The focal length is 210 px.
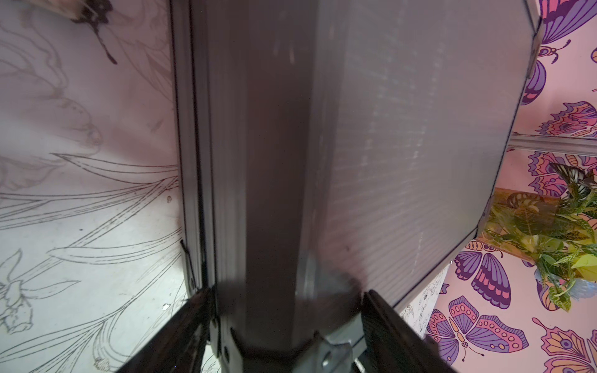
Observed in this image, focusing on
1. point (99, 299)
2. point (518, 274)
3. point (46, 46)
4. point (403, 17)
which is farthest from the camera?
point (518, 274)

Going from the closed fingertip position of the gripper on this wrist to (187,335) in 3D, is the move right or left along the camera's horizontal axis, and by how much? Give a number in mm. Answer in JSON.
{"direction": "left", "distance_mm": 33}

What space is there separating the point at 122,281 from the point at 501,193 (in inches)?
31.42

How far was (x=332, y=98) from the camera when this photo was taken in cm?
5.1

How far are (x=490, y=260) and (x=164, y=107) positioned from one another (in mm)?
932

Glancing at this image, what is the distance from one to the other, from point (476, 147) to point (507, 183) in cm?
78.4

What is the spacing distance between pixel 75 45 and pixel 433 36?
14.6 cm

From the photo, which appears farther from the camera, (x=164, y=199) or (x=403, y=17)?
(x=164, y=199)

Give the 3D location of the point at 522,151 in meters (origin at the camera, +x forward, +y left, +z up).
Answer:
(0.676, -0.758, 0.095)

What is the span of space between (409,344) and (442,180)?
0.291 ft

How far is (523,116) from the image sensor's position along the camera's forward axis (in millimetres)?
578

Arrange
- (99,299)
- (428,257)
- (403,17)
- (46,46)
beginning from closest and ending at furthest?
(403,17), (46,46), (99,299), (428,257)

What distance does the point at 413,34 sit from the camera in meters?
0.067

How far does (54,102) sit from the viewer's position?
90 mm

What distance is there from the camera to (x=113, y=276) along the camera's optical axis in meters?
0.119

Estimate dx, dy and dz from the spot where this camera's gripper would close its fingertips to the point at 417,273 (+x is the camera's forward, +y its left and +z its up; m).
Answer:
(0.040, -0.083, -0.005)

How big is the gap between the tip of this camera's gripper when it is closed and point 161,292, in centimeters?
9.5

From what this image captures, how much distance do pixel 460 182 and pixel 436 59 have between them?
10.4cm

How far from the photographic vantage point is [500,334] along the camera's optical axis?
60.9 centimetres

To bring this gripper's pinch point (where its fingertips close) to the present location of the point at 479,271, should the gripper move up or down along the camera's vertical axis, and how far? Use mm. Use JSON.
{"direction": "down", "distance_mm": 217}

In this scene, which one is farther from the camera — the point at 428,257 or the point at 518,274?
the point at 518,274

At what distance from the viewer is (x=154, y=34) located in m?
0.105

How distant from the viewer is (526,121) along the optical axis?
591 mm

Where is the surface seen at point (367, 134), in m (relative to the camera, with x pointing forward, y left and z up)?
(0.063, -0.024, 0.014)

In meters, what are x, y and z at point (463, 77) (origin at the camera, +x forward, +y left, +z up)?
(0.104, -0.088, 0.049)

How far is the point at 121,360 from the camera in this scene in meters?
0.132
